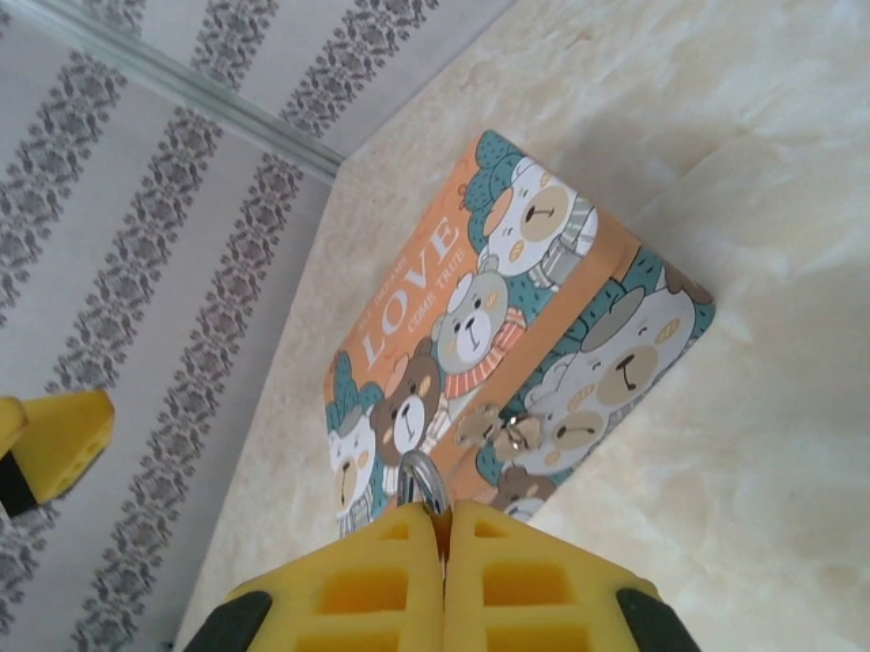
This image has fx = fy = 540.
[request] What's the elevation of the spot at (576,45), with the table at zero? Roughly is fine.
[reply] Roughly 0 centimetres
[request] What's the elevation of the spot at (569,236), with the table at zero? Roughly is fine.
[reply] Roughly 7 centimetres
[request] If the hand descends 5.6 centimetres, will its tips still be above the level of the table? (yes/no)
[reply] Yes
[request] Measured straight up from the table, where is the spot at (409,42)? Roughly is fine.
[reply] Roughly 3 centimetres
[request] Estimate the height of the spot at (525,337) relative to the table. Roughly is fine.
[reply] Roughly 7 centimetres
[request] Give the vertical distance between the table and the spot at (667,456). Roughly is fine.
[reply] Roughly 0 centimetres
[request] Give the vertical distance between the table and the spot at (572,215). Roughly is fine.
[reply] Roughly 7 centimetres
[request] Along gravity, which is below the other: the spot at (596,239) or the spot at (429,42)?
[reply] The spot at (429,42)
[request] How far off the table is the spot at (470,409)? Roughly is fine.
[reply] Roughly 7 centimetres
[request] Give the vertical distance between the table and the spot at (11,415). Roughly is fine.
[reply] Roughly 21 centimetres
